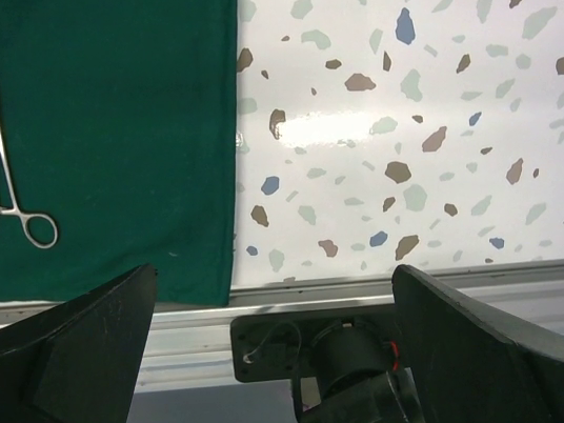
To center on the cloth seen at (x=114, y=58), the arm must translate left.
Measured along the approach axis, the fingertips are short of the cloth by 6.4in.
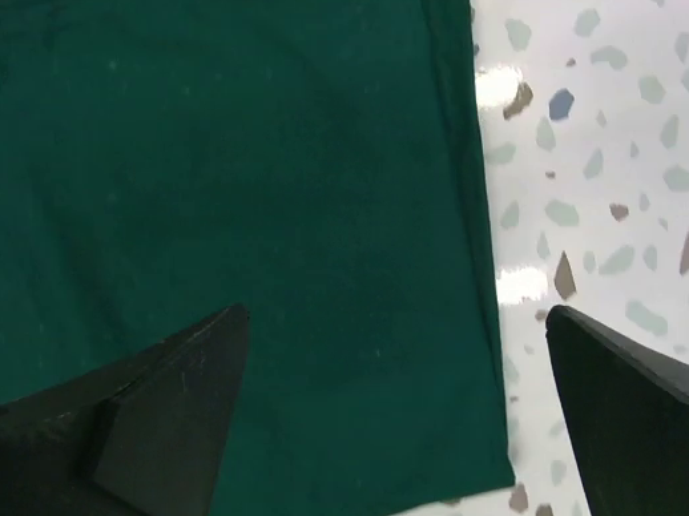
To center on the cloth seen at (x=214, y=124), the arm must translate left.
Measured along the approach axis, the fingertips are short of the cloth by 4.8in.
